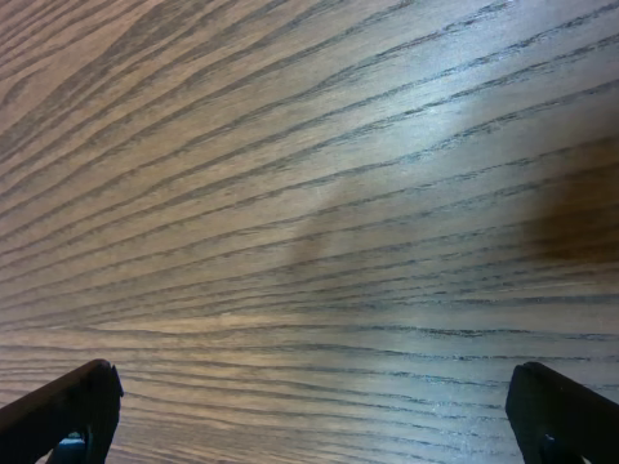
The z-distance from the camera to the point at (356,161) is 135 mm.
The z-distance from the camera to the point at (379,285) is 142 mm.
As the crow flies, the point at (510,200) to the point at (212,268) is 112 mm.
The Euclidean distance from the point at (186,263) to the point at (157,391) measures 74 mm.
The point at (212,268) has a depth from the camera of 170 mm.
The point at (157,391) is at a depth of 204 mm.
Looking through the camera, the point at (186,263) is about 175 mm away.
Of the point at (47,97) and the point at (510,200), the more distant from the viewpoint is the point at (47,97).
